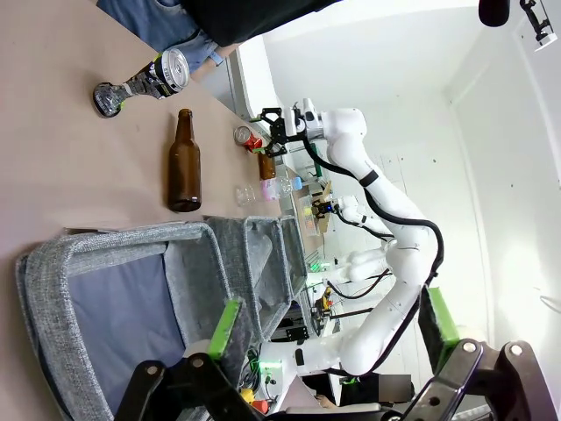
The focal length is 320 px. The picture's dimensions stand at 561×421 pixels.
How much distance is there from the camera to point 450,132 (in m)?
3.079

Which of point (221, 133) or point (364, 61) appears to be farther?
point (364, 61)

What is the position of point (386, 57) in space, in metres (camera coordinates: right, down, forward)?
(0.936, -1.402, 2.478)

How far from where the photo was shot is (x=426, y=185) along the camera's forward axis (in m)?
3.154

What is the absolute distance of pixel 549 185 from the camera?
170.9 centimetres

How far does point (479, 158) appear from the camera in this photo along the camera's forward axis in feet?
8.977

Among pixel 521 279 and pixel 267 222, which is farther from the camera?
pixel 521 279

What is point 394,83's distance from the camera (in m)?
2.907

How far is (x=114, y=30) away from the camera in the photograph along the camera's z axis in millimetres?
400

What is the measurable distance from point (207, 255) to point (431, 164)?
3.252m

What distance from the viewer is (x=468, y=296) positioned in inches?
117.73

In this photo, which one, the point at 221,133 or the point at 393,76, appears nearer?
the point at 221,133

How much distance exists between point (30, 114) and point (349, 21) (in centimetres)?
234.7

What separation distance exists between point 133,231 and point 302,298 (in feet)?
6.006

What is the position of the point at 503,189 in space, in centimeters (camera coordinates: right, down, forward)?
(203.5, -23.2, 239.8)

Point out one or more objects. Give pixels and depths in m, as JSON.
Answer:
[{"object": "dark can", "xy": [162, 74], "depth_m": 0.326}]

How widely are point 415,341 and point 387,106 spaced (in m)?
2.636

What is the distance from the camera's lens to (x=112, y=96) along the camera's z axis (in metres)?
0.351
